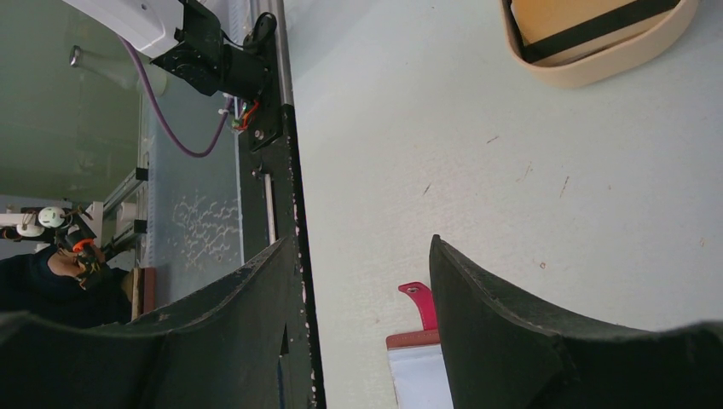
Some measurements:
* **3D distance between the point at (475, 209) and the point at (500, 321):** 235 millimetres
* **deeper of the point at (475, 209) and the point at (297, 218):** the point at (297, 218)
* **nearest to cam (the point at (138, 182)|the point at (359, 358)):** the point at (359, 358)
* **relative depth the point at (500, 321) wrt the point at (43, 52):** -1129 millimetres
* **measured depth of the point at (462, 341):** 101 millimetres
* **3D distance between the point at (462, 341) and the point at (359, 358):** 288 millimetres
